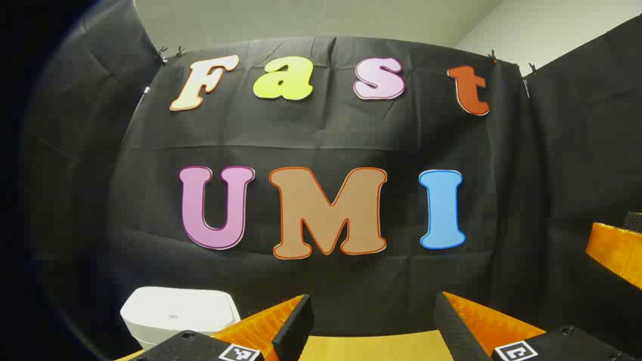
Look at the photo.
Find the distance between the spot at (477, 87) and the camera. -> About 69.1 centimetres.
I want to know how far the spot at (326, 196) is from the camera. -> About 66.9 centimetres.
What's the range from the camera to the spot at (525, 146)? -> About 56.7 centimetres.
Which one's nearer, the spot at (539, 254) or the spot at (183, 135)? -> The spot at (539, 254).
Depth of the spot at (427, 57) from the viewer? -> About 75.4 centimetres.
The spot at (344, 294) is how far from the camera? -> About 62.4 centimetres.
